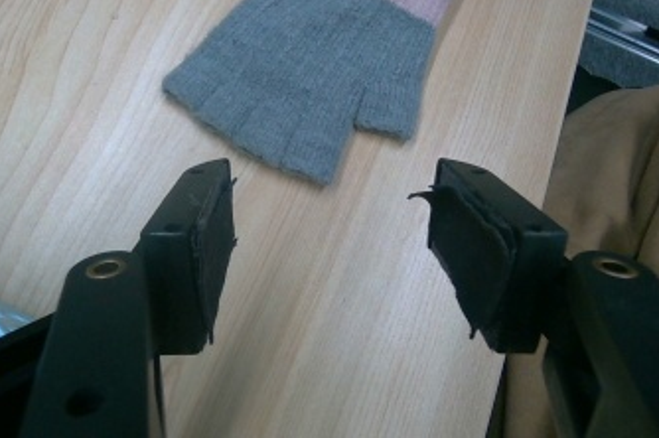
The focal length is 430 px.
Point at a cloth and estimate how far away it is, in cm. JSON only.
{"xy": [634, 196], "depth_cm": 21.2}
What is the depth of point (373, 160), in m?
0.205
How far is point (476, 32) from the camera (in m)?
0.235
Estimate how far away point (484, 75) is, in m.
0.227
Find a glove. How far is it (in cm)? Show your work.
Position in the image: (304, 68)
Edge pixels: (221, 22), (421, 83)
Size in pixels = √((421 − 221)² + (83 − 22)²) = 209 px
Actual size ≈ 10.6 cm
Depth = focal length × actual size ÷ size in pixels = 430 × 10.6 ÷ 209 = 21.8 cm
